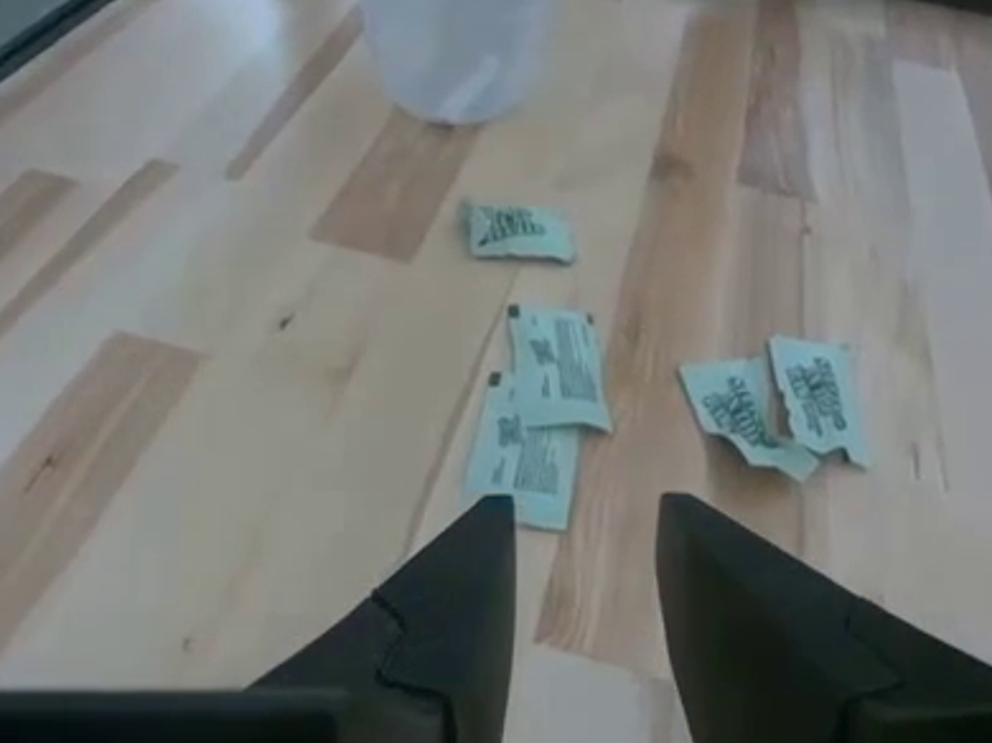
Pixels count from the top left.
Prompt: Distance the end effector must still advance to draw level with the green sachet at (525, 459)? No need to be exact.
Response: 0.16 m.

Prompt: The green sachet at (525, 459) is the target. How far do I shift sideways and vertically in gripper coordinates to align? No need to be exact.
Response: Left: 0.01 m and down: 0.07 m.

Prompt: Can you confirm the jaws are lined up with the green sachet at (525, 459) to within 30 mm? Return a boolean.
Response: False

